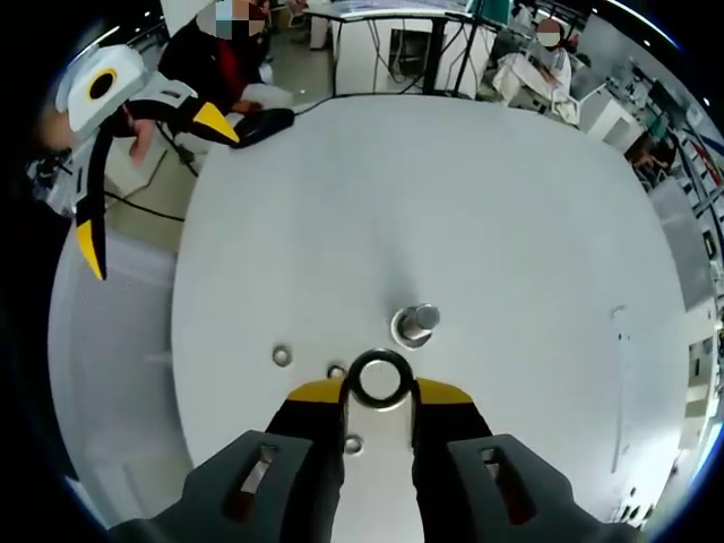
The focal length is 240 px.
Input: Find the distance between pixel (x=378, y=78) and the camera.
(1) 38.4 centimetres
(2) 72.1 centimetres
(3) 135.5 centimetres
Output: (3) 135.5 centimetres
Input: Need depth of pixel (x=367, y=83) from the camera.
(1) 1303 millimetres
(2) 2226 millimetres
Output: (1) 1303 millimetres
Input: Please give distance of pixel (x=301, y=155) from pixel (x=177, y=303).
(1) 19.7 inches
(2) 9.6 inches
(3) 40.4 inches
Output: (2) 9.6 inches
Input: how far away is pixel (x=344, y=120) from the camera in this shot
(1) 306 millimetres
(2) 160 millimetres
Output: (1) 306 millimetres
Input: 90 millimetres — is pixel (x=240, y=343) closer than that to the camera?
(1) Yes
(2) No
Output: (2) No
